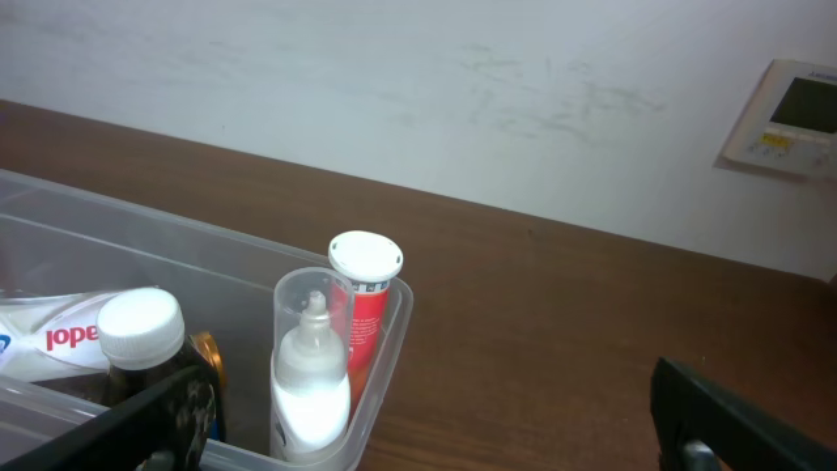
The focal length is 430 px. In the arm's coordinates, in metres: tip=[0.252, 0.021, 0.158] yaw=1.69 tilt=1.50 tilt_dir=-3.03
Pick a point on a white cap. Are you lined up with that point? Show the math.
White cap: pixel (140, 329)
Going straight down, the gripper lands: below the picture
Error right in the picture ≈ -0.102 m
Error up in the picture ≈ 0.063 m
Picture right, in the arm's axes = (cos(yaw), sin(yaw)) = (cos(1.69), sin(1.69)) = (-0.119, 0.993)
Picture up, in the arm's axes = (-sin(yaw), cos(yaw)) = (-0.993, -0.119)
Move = error right × picture right + error up × picture up = -0.102 × (-0.119, 0.993) + 0.063 × (-0.993, -0.119) = (-0.050, -0.109) m
Goal = tip + move = (0.252, 0.021) + (-0.050, -0.109) = (0.202, -0.088) m
Distance to move = √((-0.050)² + (-0.109)²) = 0.120 m
Lined up (within 0.02 m)? 0.120 ≥ 0.02, so no
